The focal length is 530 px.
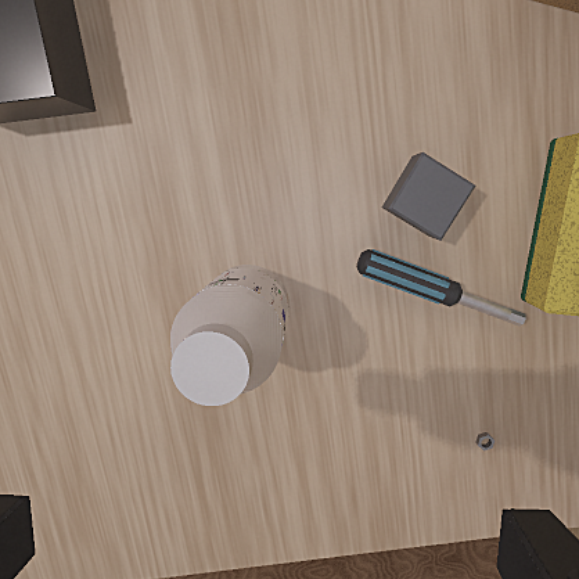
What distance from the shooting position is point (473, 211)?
30.2 centimetres

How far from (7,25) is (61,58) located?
0.080 feet

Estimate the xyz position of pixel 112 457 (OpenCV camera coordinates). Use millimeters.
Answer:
(-114, 109, 341)

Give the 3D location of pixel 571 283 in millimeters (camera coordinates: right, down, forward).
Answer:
(148, -3, 270)

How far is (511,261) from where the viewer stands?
30.6 centimetres

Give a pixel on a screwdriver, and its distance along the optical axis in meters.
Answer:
(428, 286), 0.296 meters

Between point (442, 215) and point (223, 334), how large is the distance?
0.138m

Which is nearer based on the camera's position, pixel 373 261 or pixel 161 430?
pixel 373 261

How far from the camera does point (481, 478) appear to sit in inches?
13.04

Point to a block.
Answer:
(428, 196)

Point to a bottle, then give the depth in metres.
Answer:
[229, 335], 0.201 metres

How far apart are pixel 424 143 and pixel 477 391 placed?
0.153 m

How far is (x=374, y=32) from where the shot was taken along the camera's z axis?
0.289 metres

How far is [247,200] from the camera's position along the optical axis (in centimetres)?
30.8

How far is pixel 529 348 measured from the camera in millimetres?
315

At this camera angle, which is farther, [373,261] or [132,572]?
[132,572]

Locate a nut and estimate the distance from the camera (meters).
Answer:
(486, 445), 0.325 meters

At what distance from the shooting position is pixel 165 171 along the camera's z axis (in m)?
0.307

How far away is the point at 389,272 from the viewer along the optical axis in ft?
0.969

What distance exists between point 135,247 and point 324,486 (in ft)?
0.630
